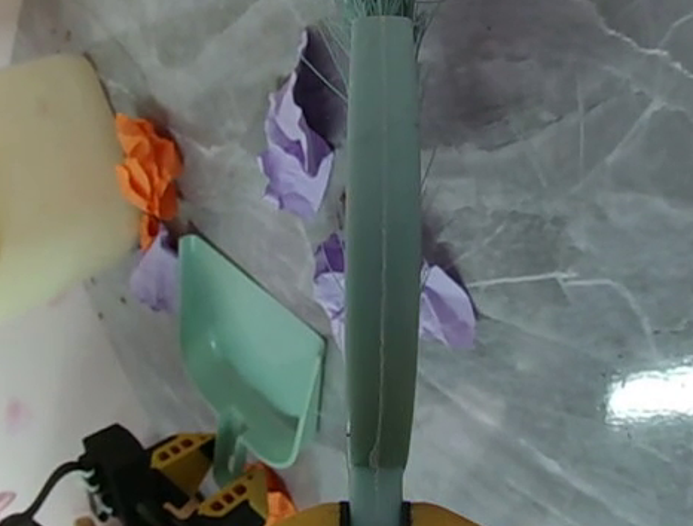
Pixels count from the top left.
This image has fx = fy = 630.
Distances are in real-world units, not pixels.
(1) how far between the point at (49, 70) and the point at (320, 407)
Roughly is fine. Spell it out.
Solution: Thirty-three centimetres
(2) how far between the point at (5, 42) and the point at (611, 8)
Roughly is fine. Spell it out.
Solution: Seventy-two centimetres
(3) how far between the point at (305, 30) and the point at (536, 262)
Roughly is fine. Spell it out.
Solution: Fourteen centimetres
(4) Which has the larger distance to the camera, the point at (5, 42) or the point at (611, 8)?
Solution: The point at (5, 42)
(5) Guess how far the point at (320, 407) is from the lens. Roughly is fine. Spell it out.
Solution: Forty centimetres
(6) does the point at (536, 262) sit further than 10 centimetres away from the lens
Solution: Yes
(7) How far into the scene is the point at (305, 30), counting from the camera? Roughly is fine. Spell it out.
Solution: Twenty-six centimetres
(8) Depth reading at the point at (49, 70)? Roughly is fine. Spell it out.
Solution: Forty-five centimetres
